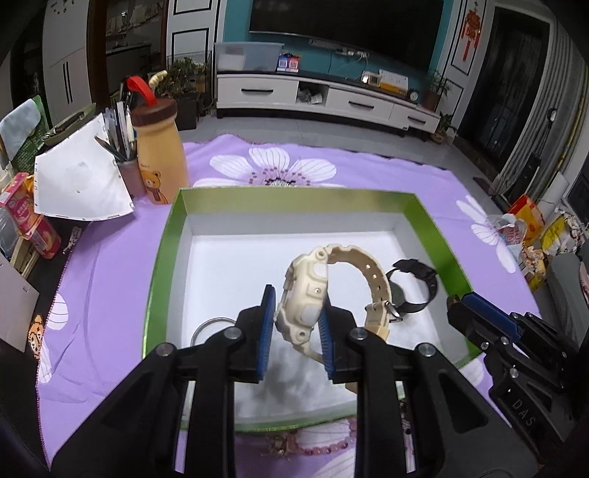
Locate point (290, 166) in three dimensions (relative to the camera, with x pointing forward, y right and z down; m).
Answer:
(0.385, -0.007, -0.118)

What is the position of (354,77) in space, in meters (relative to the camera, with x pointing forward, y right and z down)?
(1.639, 0.543, -1.415)

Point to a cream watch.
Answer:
[304,295]

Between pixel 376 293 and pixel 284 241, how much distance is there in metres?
0.160

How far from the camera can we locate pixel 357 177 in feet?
1.288

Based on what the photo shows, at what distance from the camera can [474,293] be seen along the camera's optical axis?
0.128m

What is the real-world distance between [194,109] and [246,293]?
1.557m

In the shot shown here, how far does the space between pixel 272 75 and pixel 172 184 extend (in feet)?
4.915

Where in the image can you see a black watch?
[419, 287]

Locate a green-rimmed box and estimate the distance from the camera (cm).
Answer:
(161, 264), 15.2 cm

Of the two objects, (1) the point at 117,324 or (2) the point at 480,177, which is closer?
(1) the point at 117,324

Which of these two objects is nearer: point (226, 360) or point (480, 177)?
point (226, 360)

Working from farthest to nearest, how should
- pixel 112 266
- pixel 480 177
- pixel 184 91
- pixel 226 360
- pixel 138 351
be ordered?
pixel 480 177 > pixel 184 91 > pixel 112 266 > pixel 138 351 > pixel 226 360

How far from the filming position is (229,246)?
251 millimetres

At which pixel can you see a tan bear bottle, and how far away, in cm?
(157, 153), 23.1 cm

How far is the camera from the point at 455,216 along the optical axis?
370 millimetres

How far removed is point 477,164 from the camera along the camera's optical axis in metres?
1.890

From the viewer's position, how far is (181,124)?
4.426 ft

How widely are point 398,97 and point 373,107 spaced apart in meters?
0.286

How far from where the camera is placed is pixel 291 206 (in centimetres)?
24.1

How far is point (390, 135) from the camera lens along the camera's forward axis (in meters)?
1.830
